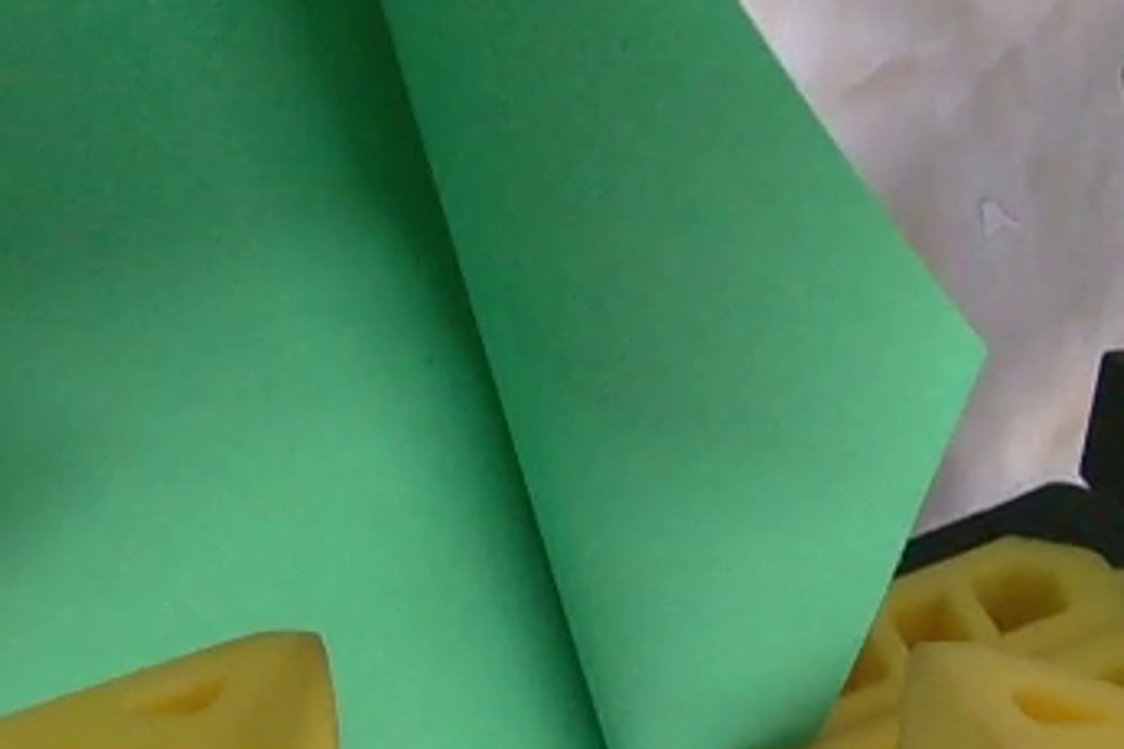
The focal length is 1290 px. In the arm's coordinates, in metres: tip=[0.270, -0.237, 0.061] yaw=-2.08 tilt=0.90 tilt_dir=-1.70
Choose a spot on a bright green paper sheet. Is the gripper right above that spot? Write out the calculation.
Bright green paper sheet: at (386, 271)
Going straight down, the gripper lands at: (248, 533)
Offset right in the image ≈ 0.016 m
Offset up in the image ≈ 0.024 m
Image right, in the arm's axes = (cos(yaw), sin(yaw)) = (cos(-2.08), sin(-2.08)) = (-0.487, -0.873)
Image up, in the arm's axes = (-sin(yaw), cos(yaw)) = (0.873, -0.487)
Move = offset right × image right + offset up × image up = 0.016 × (-0.487, -0.873) + 0.024 × (0.873, -0.487) = (0.013, -0.026) m
Goal = tip + move = (0.270, -0.237) + (0.013, -0.026) = (0.283, -0.263) m
Distance to move = √(0.013² + (-0.026)²) = 0.029 m
Lined up (within 0.02 m)? 0.029 ≥ 0.02, so no
